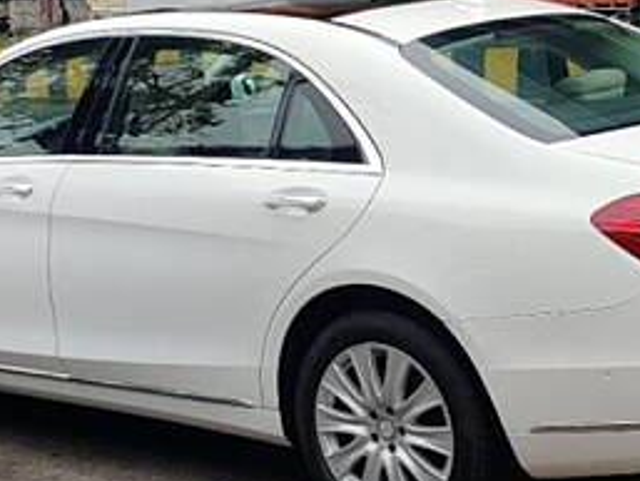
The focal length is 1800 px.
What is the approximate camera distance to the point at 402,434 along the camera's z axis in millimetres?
4725

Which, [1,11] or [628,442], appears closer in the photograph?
[628,442]

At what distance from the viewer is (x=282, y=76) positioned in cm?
521

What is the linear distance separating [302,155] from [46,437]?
166cm

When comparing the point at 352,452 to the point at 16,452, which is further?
the point at 16,452

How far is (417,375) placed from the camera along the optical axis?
4678mm

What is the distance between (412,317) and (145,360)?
99cm

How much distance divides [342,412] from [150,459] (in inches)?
46.7

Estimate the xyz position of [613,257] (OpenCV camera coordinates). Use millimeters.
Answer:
(709, 42, 4347)

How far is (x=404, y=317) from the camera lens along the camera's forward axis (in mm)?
4673

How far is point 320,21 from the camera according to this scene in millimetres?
5319

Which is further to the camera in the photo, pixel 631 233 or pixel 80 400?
pixel 80 400

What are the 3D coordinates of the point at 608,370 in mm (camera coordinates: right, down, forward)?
(700, 314, 4367)

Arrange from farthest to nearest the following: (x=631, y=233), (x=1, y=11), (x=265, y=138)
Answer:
1. (x=1, y=11)
2. (x=265, y=138)
3. (x=631, y=233)

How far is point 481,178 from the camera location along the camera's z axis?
15.2 ft

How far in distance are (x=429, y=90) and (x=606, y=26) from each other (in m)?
1.05

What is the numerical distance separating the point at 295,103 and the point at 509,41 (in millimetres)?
696

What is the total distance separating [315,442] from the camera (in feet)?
16.1

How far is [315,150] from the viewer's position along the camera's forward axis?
5.03 m

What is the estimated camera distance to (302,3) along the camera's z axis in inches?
223

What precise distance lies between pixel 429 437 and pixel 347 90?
101cm

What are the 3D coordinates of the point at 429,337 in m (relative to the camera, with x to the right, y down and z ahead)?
(0.28, 0.25, 4.62)

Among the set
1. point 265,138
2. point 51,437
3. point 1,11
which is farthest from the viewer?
point 1,11
